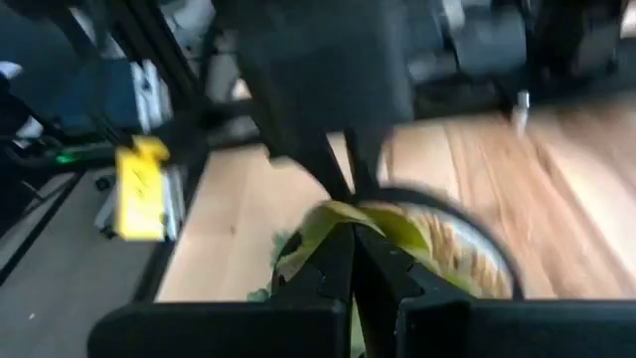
**Pick the nearer of the spot at pixel (40,254) and the spot at pixel (83,326).**
the spot at pixel (83,326)

**Say the depth of the spot at pixel (341,125).**
98 mm

**Now determine: the spot at pixel (541,52) or the spot at pixel (189,297), which is farther from the camera?**
the spot at pixel (541,52)

**what depth is the spot at pixel (527,117) at**
291 mm

**What distance is the spot at pixel (107,208) from the camera at?**
1496 mm

**need distance the spot at pixel (83,326) to the spot at pixel (527,117)**
1503 mm

**Tell me the distance between the spot at pixel (189,297) and the spot at pixel (341,125).**
203 mm

